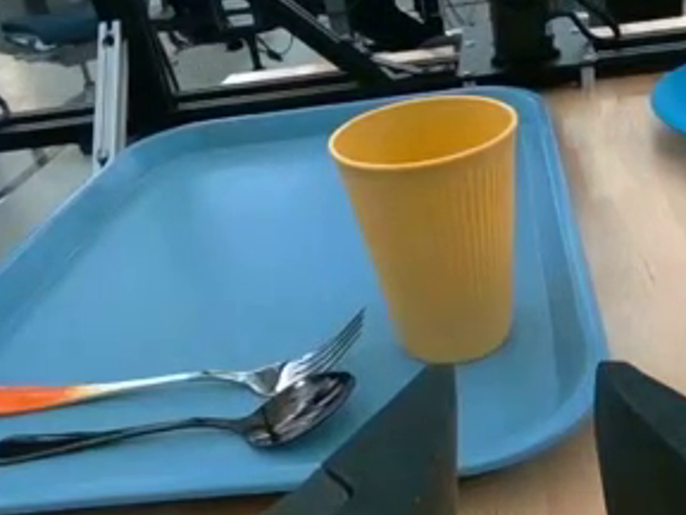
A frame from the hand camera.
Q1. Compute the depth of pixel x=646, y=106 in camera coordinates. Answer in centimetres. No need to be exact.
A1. 60 cm

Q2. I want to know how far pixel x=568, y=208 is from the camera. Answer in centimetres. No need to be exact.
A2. 43 cm

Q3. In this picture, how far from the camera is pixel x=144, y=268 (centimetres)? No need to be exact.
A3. 52 cm

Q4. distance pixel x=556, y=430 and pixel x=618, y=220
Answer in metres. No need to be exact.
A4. 0.21 m

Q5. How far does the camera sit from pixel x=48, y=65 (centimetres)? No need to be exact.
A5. 330 cm

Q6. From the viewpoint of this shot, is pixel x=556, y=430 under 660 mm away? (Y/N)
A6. Y

